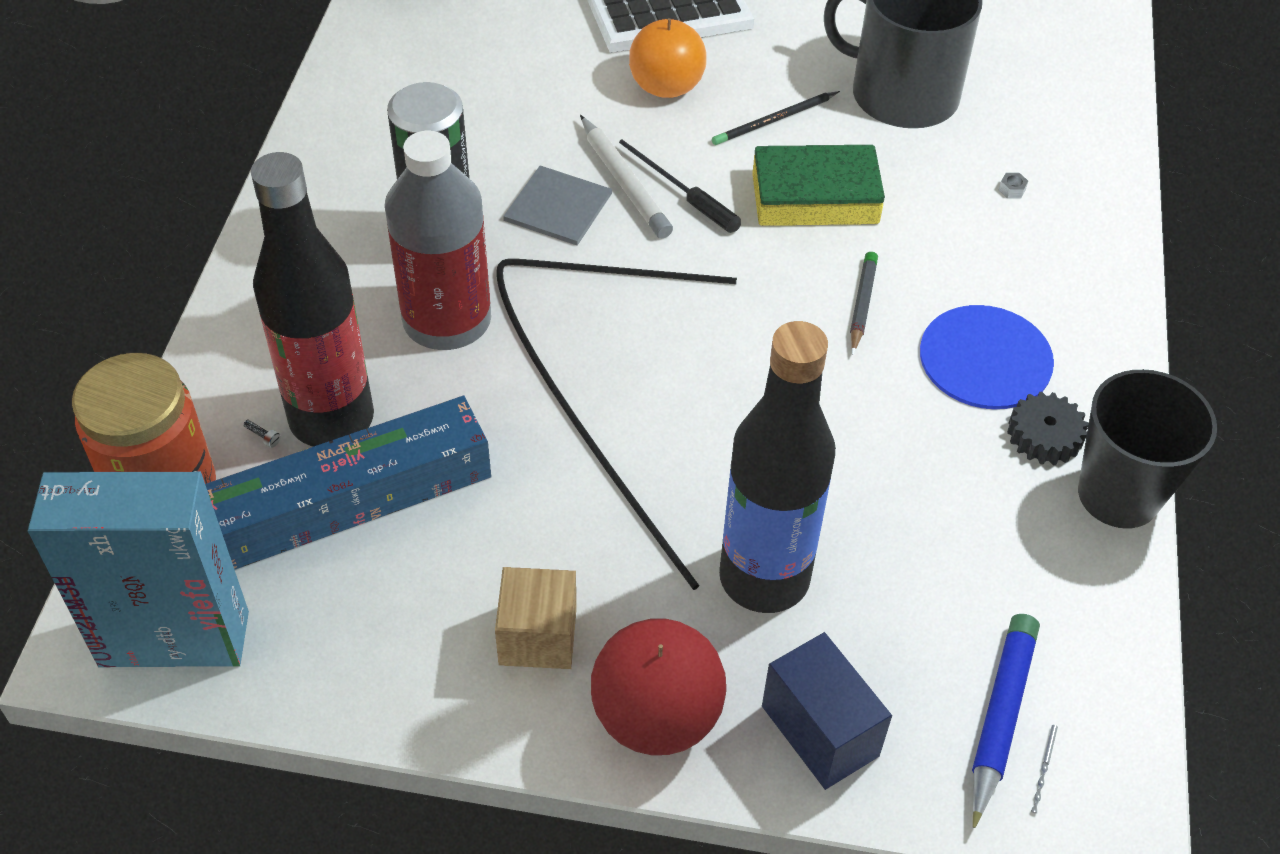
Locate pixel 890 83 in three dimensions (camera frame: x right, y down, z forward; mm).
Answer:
(202, -277, 1263)

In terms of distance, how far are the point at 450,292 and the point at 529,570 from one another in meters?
0.23

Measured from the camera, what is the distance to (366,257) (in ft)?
3.91

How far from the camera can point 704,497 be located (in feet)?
3.48

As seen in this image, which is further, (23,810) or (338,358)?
(23,810)

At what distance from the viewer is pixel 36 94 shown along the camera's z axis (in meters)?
2.40

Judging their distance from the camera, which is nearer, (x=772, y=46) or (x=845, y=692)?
(x=845, y=692)

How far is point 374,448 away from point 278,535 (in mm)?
83

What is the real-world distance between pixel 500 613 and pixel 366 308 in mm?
314

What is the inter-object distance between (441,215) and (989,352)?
1.338 feet

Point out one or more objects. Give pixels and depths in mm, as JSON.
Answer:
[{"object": "tile", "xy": [558, 205], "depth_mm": 1222}, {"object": "marker", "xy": [1003, 710], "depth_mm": 945}]

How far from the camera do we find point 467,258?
1073 mm

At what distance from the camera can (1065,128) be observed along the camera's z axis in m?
1.30

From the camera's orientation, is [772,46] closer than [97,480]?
No

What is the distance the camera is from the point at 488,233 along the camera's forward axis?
3.966 ft

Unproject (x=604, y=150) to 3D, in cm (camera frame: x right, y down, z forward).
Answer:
(-2.8, -22.1, 125.0)

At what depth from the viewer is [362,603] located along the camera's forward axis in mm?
1003

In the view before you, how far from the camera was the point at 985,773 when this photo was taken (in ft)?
3.02
